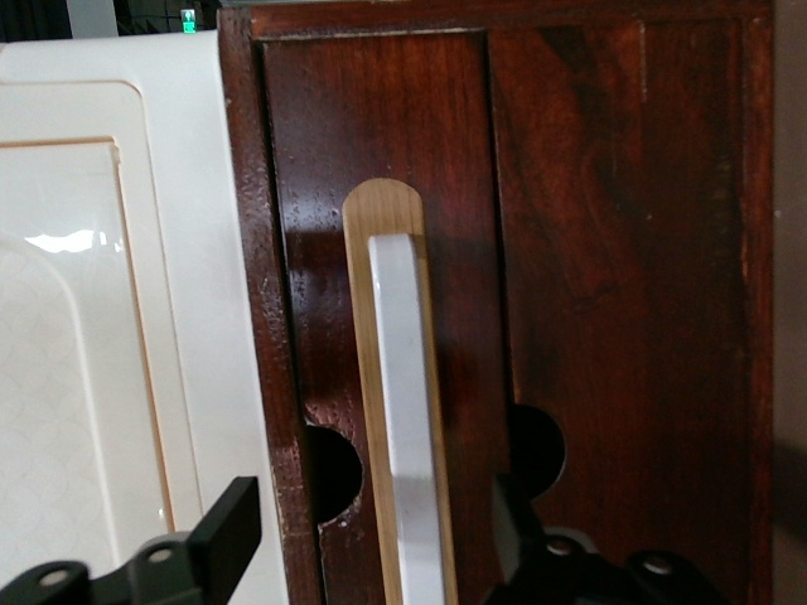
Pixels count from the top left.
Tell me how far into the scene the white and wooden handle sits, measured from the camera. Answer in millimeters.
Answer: about 176 millimeters
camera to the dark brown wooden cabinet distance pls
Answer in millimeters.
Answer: about 183 millimeters
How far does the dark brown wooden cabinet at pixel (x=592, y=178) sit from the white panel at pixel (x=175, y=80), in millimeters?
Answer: about 153 millimeters
